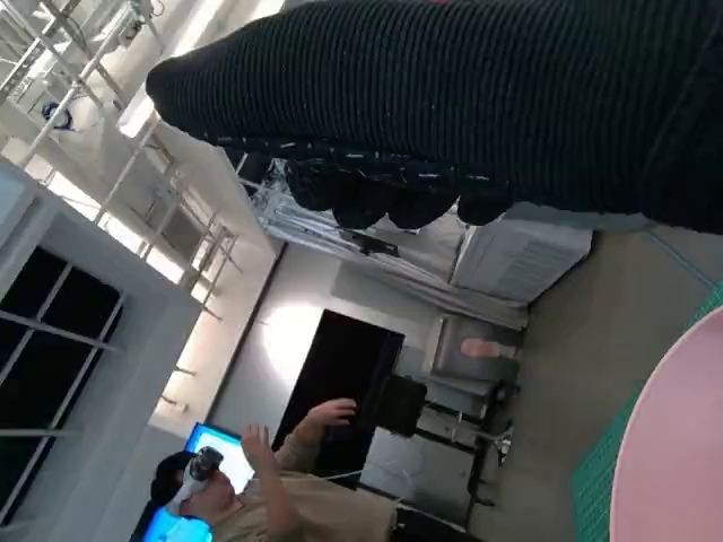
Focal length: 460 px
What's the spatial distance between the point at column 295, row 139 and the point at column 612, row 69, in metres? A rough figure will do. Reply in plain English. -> 0.06 m or so.
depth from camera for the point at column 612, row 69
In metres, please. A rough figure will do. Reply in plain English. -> That's 0.07 m.
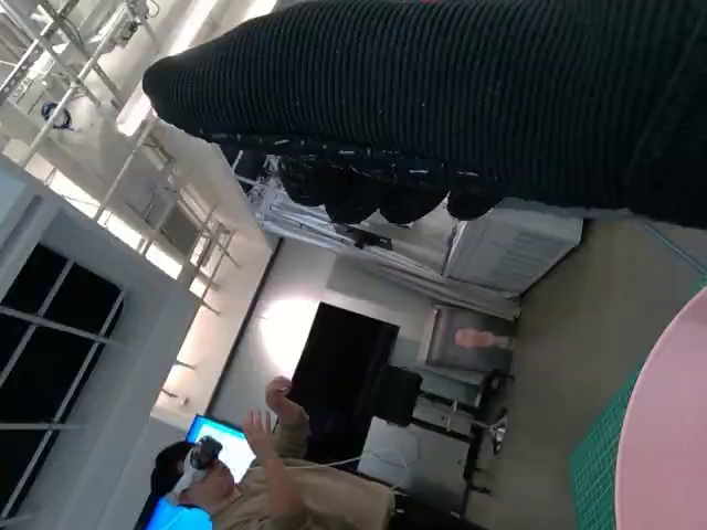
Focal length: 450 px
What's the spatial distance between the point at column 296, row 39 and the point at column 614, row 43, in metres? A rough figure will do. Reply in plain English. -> 0.04 m or so.
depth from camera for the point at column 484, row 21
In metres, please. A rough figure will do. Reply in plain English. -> That's 0.06 m.
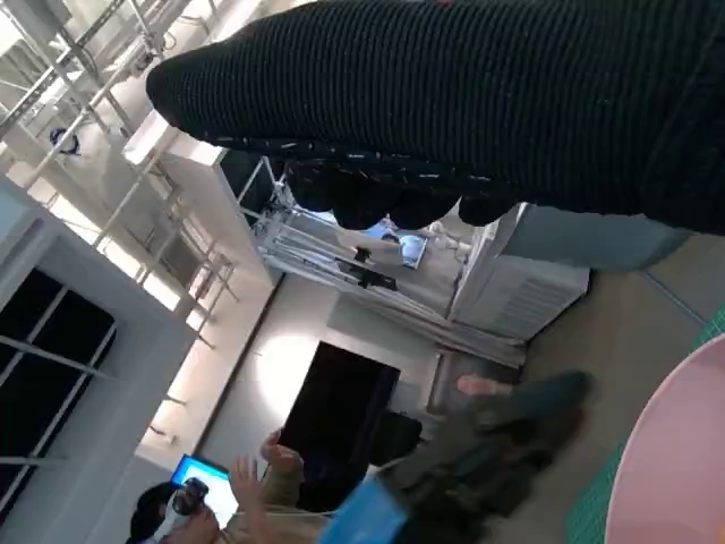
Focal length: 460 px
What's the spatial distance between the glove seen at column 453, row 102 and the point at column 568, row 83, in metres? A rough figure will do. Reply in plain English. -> 0.02 m or so.
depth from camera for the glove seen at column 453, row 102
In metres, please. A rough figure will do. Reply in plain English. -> That's 0.08 m.
